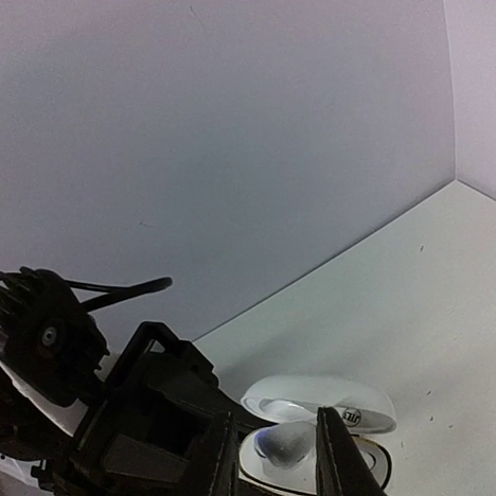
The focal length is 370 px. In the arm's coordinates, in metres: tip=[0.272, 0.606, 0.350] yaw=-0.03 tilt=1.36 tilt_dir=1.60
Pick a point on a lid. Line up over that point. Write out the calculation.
Lid: at (279, 400)
Spot straight below the gripper: (291, 446)
Offset right in the picture ≈ -0.003 m
Offset up in the picture ≈ 0.016 m
Picture right, in the arm's axes = (cos(yaw), sin(yaw)) = (cos(-0.03), sin(-0.03)) = (1.000, -0.030)
Picture up, in the arm's axes = (-sin(yaw), cos(yaw)) = (0.030, 1.000)
Move = offset right × picture right + offset up × picture up = -0.003 × (1.000, -0.030) + 0.016 × (0.030, 1.000) = (-0.003, 0.016) m
Goal = tip + move = (0.272, 0.606) + (-0.003, 0.016) = (0.269, 0.622) m
Distance to move = √((-0.003)² + 0.016²) = 0.016 m
Lined up before the move (within 0.02 m)? 0.016 < 0.02, so yes
